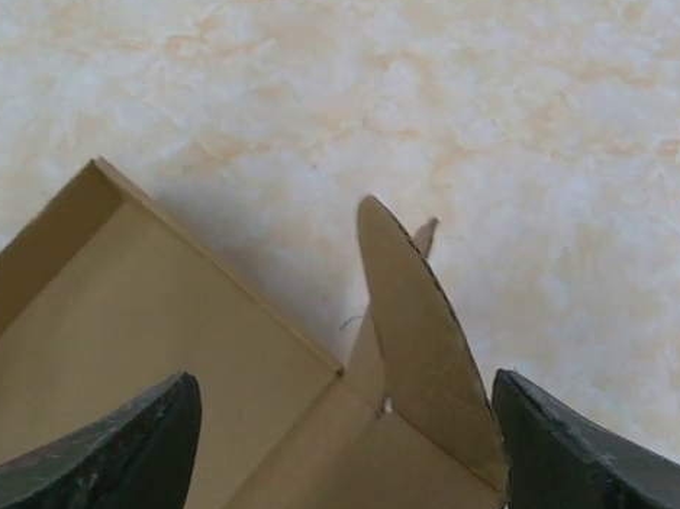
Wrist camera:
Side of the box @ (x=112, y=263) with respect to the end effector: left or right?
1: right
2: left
2: left
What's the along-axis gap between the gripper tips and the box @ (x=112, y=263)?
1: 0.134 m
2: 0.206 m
2: 0.206 m
